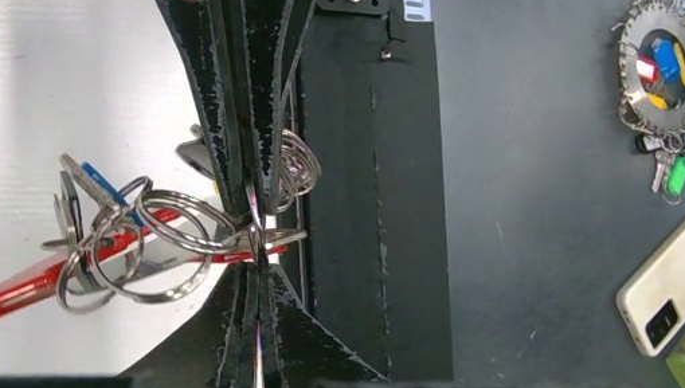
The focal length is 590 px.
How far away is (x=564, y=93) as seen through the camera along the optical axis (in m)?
0.594

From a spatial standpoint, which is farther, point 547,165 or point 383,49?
point 547,165

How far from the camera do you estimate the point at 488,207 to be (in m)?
0.539

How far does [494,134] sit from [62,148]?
1.209ft

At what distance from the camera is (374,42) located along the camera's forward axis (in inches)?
19.02

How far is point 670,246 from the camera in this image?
0.650m

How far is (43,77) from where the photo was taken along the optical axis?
355 millimetres

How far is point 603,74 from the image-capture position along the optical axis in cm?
62.3

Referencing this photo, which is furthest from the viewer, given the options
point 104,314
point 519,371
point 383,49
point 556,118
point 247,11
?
point 556,118

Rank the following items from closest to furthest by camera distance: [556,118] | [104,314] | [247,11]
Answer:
[247,11] < [104,314] < [556,118]

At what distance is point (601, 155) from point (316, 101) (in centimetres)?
32.0

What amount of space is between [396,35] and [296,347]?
17.17 inches

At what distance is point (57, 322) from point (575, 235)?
47.3 cm

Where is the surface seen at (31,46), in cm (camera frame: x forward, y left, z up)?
(35.2, 20.0, 9.5)

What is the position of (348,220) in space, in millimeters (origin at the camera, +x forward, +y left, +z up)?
(465, -3, -21)

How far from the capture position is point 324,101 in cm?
45.8

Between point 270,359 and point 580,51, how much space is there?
1.965ft

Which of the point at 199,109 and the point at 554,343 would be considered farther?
the point at 554,343

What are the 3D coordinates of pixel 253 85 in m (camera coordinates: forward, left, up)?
(0.118, 0.018, 0.022)

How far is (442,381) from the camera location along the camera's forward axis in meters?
0.504

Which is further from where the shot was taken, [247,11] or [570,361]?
[570,361]

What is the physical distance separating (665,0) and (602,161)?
0.199m

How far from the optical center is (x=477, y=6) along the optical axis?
54.3 centimetres
